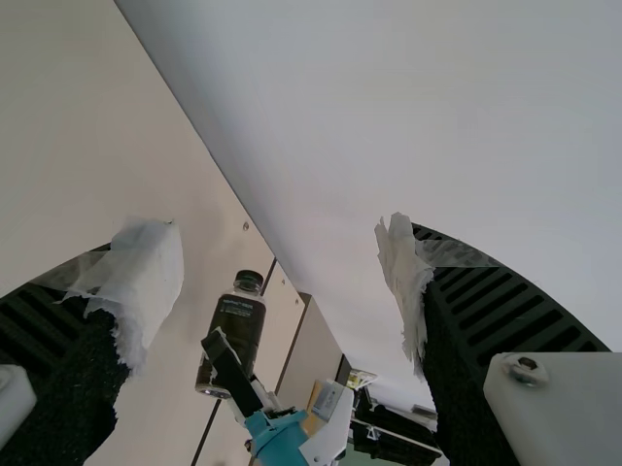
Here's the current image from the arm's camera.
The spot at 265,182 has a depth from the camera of 23.9 inches.
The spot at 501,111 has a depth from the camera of 14.4 inches.
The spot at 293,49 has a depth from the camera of 14.8 inches.
